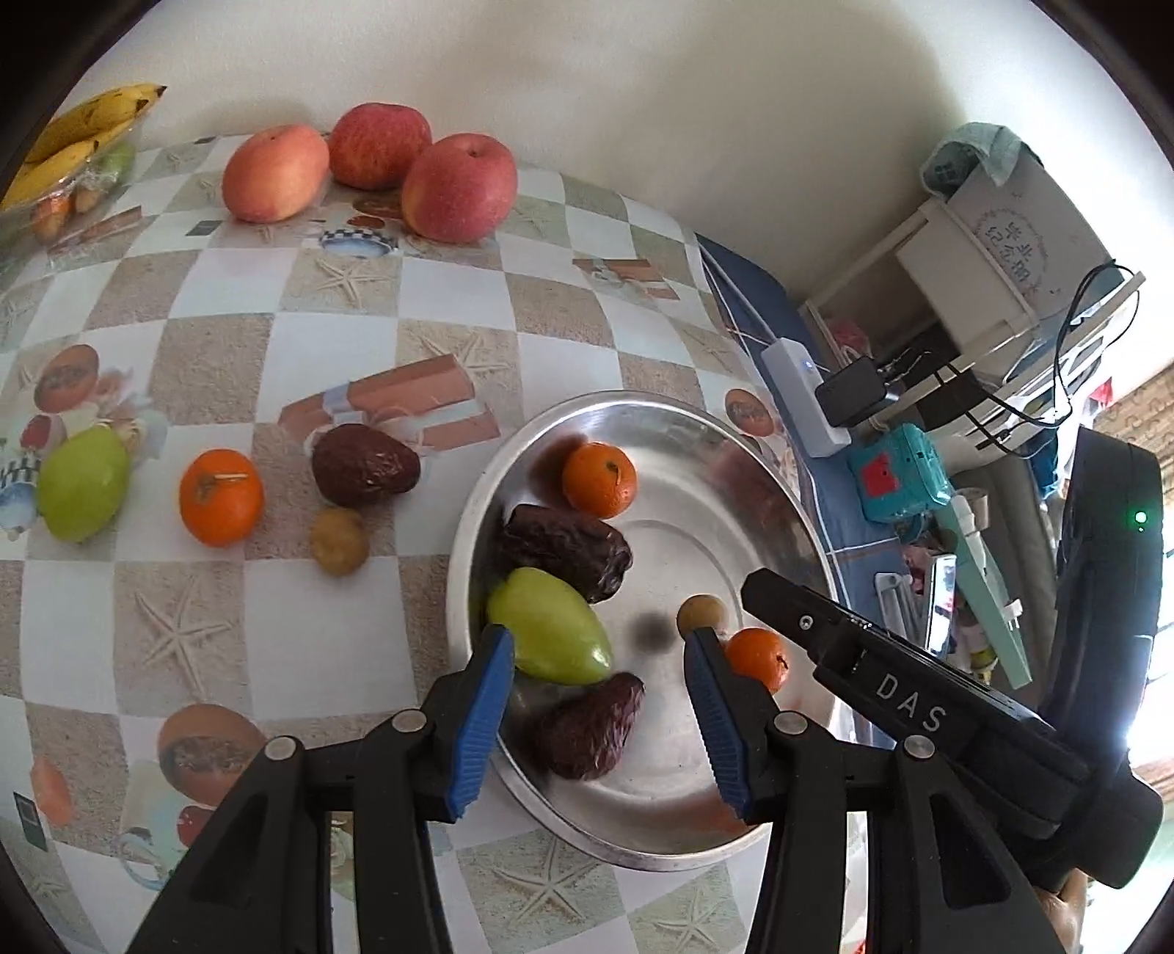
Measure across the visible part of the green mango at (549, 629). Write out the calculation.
Actual size ≈ 4.9 cm
Opposite edges: (512, 570), (585, 686)
Apparent size = √((585 - 512)² + (686 - 570)²) = 137 px
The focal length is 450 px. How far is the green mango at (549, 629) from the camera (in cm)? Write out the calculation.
Distance = focal length · actual size / apparent size = 450 · 4.9 / 137 = 16.1 cm
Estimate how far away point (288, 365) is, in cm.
16.0
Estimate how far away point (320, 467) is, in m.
0.139
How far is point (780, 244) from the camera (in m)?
0.464
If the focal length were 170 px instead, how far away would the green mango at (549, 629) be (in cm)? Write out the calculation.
Distance = focal length · actual size / apparent size = 170 · 4.9 / 137 = 6.1 cm
